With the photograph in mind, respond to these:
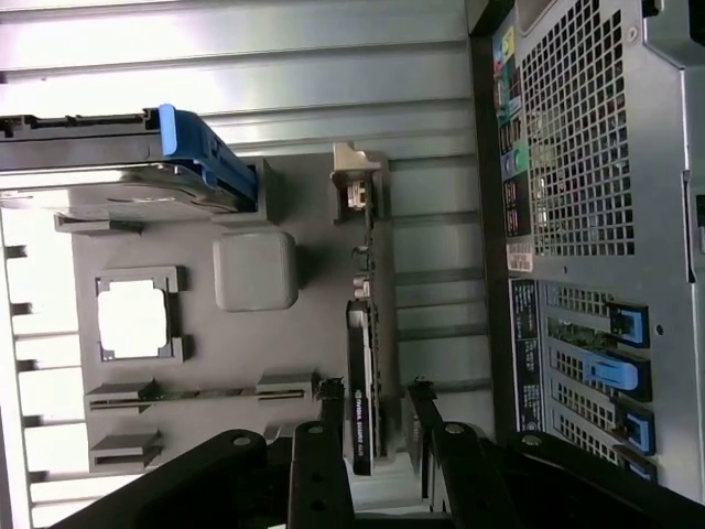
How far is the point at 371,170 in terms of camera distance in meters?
0.18

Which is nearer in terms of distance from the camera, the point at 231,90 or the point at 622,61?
the point at 622,61

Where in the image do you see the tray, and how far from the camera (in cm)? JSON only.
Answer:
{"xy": [221, 358], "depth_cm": 29.8}

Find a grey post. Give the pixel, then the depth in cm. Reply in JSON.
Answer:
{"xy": [253, 271], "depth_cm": 15.6}

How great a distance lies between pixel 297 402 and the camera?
0.30 meters

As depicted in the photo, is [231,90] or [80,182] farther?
[231,90]

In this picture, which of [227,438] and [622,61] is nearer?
[227,438]

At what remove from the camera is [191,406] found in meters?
0.30

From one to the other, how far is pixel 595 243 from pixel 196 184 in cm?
17.0

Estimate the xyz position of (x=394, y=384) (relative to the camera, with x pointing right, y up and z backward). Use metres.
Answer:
(0.030, -0.080, -0.303)

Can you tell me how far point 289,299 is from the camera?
0.521 ft

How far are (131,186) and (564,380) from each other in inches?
10.01

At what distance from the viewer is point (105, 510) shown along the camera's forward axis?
0.07 metres

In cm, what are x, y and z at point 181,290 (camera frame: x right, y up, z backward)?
(-11.5, -1.4, -29.3)

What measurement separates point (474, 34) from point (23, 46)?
31.0 cm

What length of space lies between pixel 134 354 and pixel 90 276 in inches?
2.50

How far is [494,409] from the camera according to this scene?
29.3cm

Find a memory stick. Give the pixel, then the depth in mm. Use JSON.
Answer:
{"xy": [198, 391], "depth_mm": 294}

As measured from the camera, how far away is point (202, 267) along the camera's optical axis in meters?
0.30

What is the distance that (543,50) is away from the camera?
21.7cm
